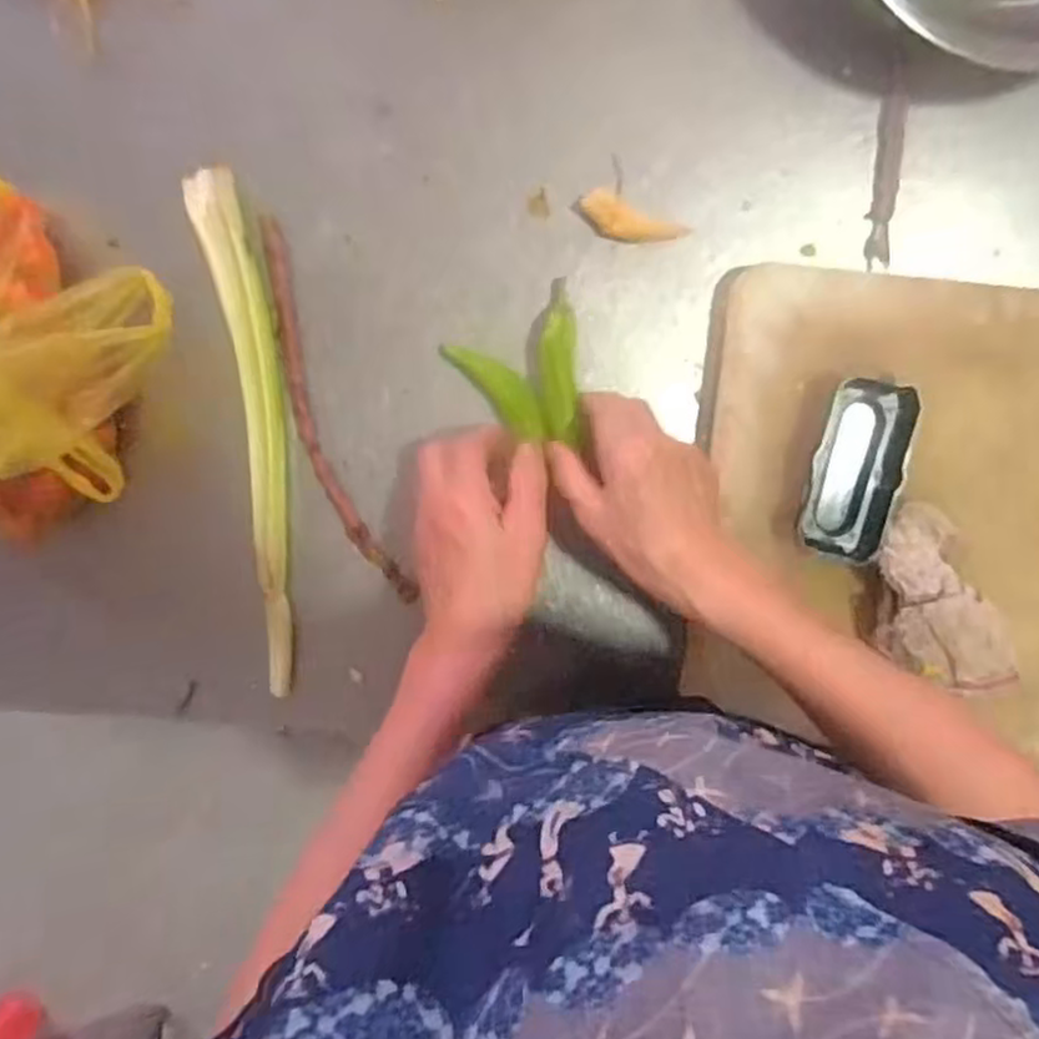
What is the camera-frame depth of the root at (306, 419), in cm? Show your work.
Opposite edges: (260, 214), (406, 602)
True span across the line of sight ~ 26.6 cm
Apparent span = sqrt((406 - 260)**2 + (602 - 214)**2) = 415 px
Focal length ~ 860 px
Distance = focal length * true span / apparent span = 860 * 26.6 / 415 = 55.1 cm
